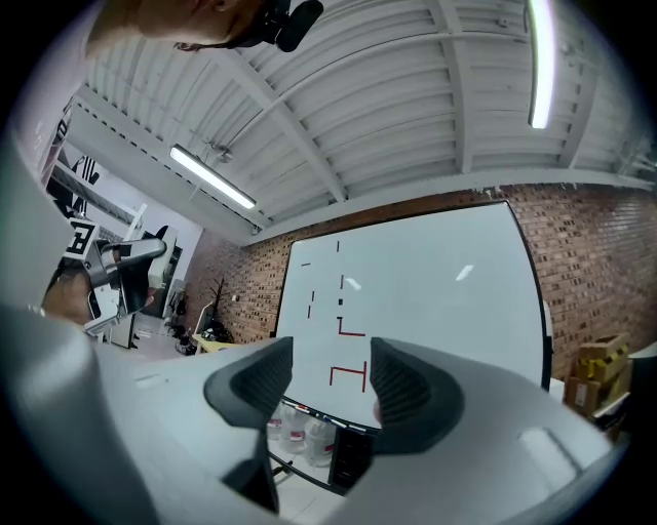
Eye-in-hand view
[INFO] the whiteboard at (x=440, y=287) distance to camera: 48.3 centimetres
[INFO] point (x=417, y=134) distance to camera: 116.3 centimetres
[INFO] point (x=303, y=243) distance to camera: 93.7 centimetres
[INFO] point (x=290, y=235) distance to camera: 224.9 centimetres
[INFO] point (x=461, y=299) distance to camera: 42.9 centimetres
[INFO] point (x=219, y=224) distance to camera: 234.2 centimetres
